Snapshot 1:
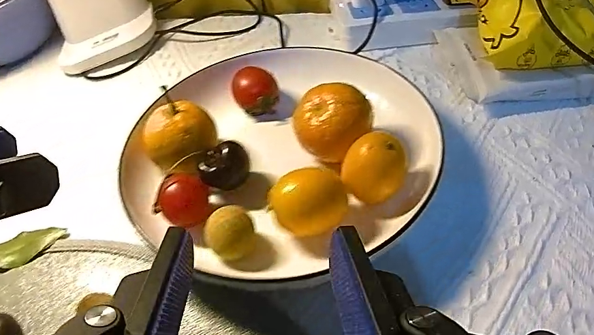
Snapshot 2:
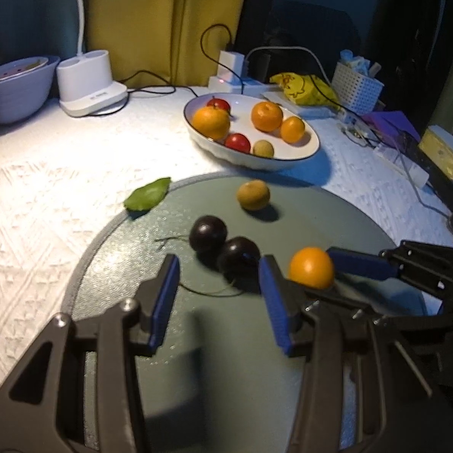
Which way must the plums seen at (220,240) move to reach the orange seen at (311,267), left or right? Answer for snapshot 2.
Right.

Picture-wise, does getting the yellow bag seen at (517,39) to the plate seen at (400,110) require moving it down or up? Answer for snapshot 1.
Down.

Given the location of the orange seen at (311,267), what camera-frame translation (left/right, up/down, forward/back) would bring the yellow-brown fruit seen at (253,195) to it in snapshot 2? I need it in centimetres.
3.1 centimetres to the right / 4.8 centimetres down / 5.0 centimetres back.

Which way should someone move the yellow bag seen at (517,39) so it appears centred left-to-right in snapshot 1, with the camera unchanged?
Left.

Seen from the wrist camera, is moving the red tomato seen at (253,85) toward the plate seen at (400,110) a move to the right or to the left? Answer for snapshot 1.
Right.

